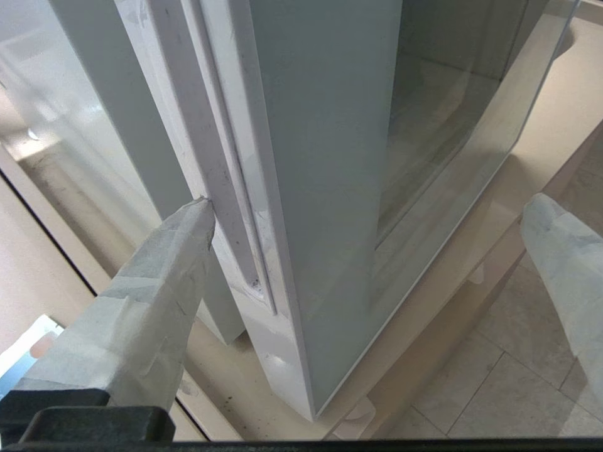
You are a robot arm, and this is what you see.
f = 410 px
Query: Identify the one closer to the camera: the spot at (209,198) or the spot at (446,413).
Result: The nearer one is the spot at (209,198).
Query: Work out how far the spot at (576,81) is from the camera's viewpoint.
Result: The depth is 555 mm.
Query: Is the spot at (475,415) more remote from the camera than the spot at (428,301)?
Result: Yep.
